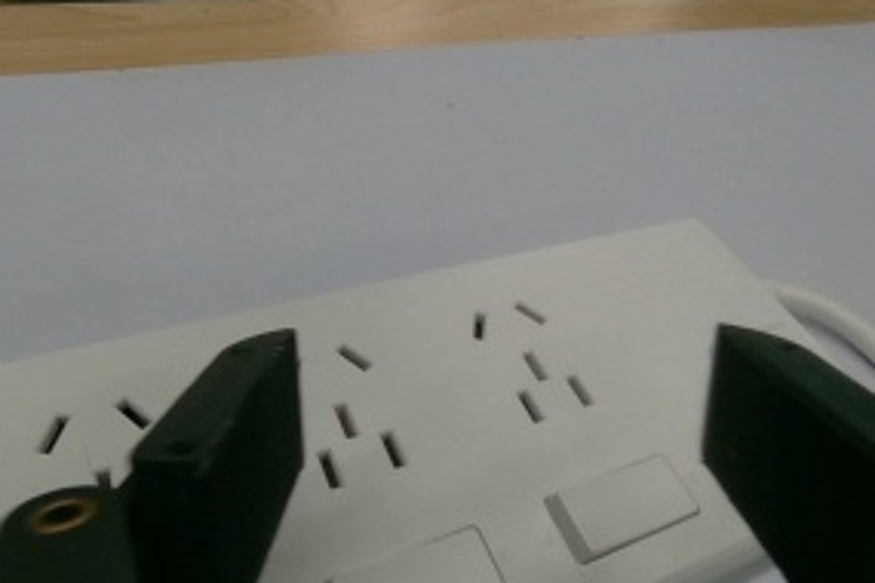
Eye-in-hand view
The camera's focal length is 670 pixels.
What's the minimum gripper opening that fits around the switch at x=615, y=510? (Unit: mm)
about 13 millimeters
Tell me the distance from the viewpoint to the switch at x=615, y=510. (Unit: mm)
about 126 millimeters
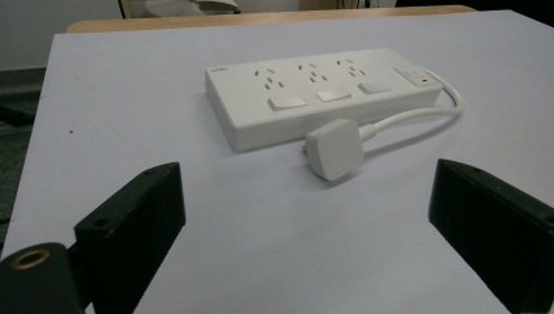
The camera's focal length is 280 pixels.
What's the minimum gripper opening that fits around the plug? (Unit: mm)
about 40 millimeters
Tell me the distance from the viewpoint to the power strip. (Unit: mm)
about 231 millimeters
